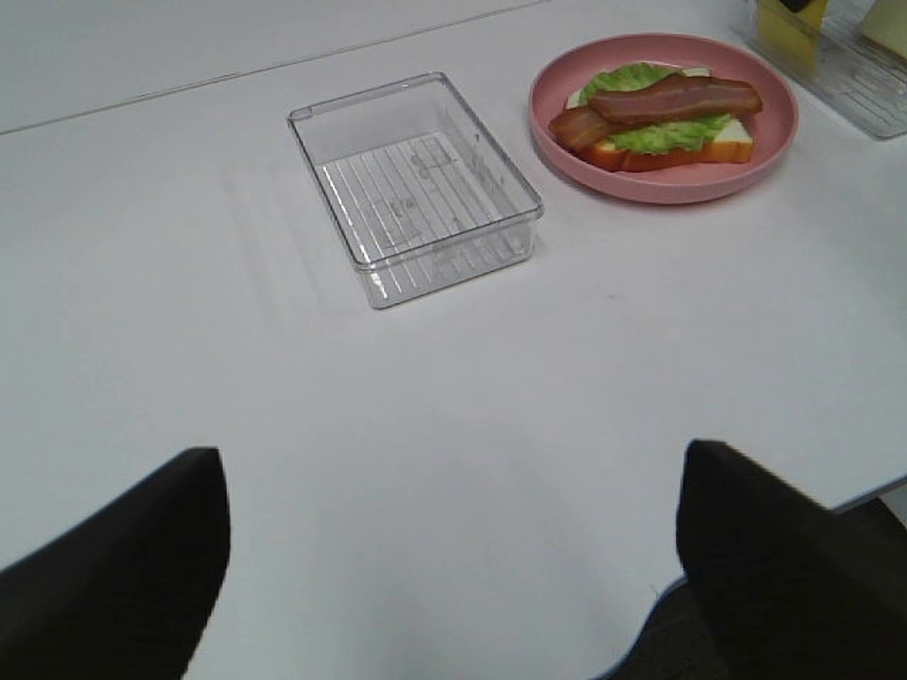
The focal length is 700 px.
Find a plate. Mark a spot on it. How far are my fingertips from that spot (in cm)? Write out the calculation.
Where the fingertips would meet: at (450, 493), depth ~ 12.1 cm
Plate: at (697, 183), depth ~ 50.1 cm
Ahead = object depth - fingertip depth = 50.1 - 12.1 = 38.0 cm
Right of the fingertips ~ 17.6 cm
Down from the fingertips ~ -12.2 cm
Distance = sqrt(ahead**2 + right**2 + down**2) = sqrt(38.0**2 + 17.6**2 + (-12.2)**2) = 43.6 cm
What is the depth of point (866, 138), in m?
0.568
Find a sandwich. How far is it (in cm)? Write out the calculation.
Position in the image: (644, 116)
Opposite edges: (556, 116), (739, 116)
Apparent size = 739 - 556 = 183 px
Actual size ~ 14.1 cm
Depth = focal length * actual size / apparent size = 700 * 14.1 / 183 = 53.9 cm
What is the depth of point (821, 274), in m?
0.475
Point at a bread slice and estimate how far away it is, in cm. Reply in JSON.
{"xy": [731, 145], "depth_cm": 53.4}
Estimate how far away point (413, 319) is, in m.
0.466
